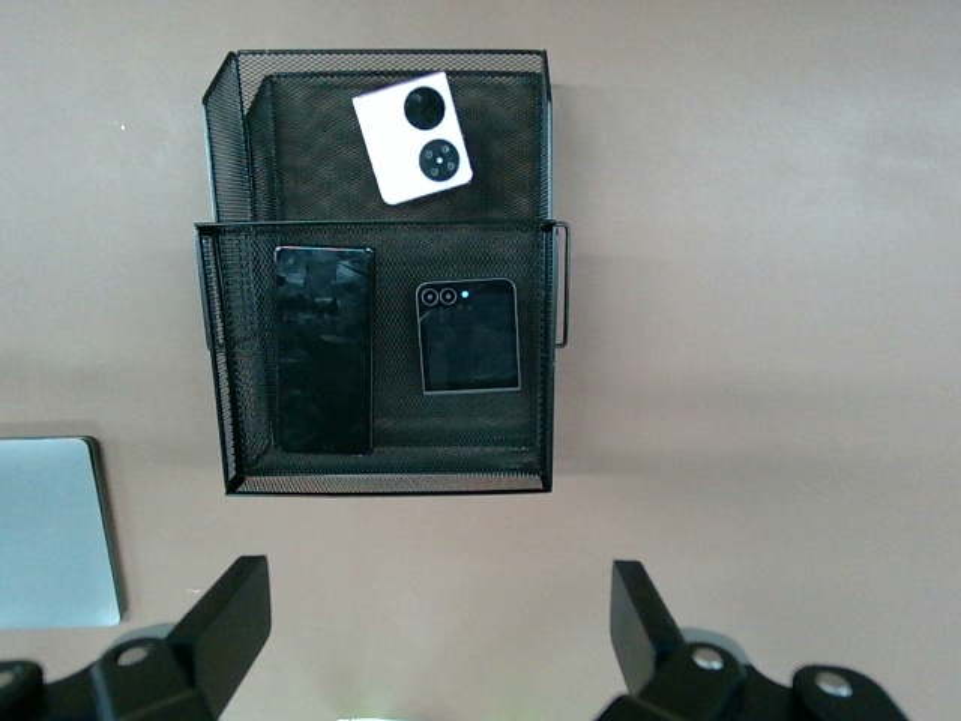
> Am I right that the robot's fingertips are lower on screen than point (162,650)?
no
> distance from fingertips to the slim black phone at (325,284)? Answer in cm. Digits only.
30
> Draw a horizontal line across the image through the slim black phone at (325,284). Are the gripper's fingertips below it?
yes
